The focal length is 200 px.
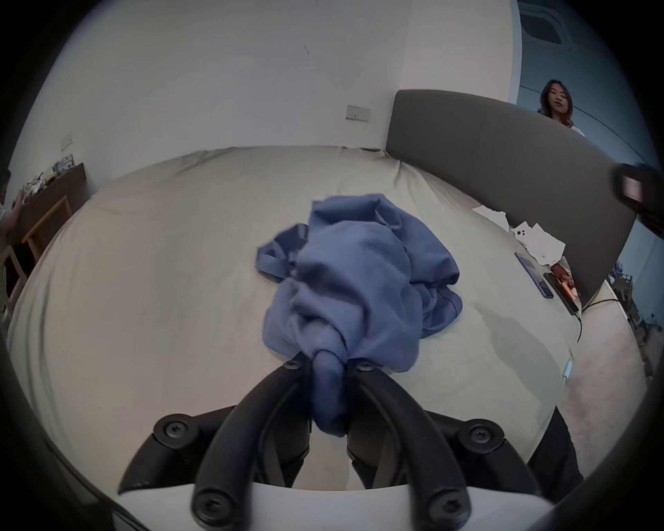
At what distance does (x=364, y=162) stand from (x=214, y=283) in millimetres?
858

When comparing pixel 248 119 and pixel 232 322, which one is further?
pixel 248 119

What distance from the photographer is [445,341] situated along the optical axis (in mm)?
200

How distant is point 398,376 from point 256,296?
7.15 inches

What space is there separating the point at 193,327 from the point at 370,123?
1.477 metres

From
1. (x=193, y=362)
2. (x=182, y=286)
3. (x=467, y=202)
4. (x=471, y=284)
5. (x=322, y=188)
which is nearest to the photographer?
(x=193, y=362)

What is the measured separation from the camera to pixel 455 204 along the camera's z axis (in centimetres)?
59.3

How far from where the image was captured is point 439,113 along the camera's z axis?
0.735m

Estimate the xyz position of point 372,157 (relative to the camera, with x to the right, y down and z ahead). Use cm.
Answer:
(23.0, -62.0, 99.1)

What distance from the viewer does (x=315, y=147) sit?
41.32 inches

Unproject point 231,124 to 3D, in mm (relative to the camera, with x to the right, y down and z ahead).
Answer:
(-587, -821, 850)

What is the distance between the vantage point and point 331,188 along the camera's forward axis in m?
0.510

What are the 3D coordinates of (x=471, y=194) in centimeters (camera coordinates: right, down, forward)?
(64.1, -33.4, 72.3)

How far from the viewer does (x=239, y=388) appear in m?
0.142

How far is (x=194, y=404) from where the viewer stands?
119 mm

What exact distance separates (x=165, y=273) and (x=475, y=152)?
1.109 metres

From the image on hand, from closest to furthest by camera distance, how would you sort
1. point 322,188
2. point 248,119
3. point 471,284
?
1. point 471,284
2. point 322,188
3. point 248,119

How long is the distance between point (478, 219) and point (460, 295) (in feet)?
1.455

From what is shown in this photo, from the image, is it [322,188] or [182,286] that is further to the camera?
[322,188]

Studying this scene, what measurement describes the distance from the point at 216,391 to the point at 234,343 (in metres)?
0.054

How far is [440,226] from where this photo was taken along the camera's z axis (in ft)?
1.385

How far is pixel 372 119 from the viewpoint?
1097 millimetres

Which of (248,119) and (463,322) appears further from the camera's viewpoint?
(248,119)
